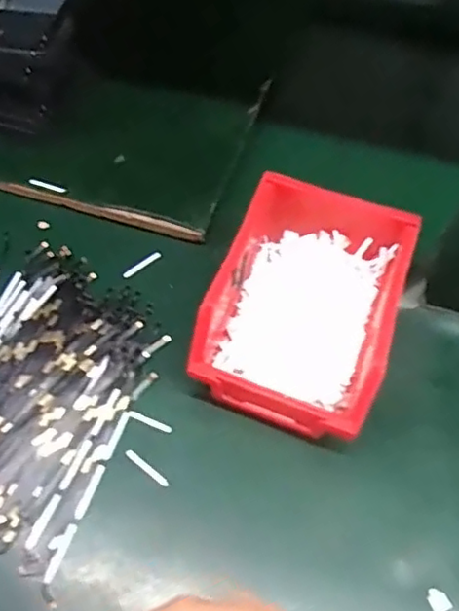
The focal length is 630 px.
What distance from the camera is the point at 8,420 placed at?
39.0cm

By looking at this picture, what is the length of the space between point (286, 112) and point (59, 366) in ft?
1.146

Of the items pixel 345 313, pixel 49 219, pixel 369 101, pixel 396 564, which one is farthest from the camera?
pixel 369 101

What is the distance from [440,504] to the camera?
15.12 inches

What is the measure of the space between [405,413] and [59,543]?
0.223 metres

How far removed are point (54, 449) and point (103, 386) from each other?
49 millimetres

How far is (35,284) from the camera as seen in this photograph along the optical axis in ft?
1.454

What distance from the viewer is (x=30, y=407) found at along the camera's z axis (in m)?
0.396

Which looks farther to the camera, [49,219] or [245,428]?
[49,219]

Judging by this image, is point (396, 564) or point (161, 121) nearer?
point (396, 564)

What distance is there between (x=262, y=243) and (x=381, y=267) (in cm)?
8.2

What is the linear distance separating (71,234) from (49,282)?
1.82 inches

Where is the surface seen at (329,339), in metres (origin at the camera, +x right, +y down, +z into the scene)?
(0.064, 0.021, 0.418)

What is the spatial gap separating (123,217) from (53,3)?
194 mm

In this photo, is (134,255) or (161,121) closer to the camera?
(134,255)

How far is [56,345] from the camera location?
1.373 feet

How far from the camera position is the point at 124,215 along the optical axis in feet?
1.528

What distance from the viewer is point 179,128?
51.2 centimetres

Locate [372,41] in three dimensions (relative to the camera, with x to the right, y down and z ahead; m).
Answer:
(0.139, -0.258, 0.604)

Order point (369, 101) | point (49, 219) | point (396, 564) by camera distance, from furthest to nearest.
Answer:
1. point (369, 101)
2. point (49, 219)
3. point (396, 564)

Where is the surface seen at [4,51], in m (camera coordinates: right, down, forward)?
(-0.174, -0.196, 0.461)

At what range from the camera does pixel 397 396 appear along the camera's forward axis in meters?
0.418

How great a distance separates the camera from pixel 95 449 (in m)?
0.391
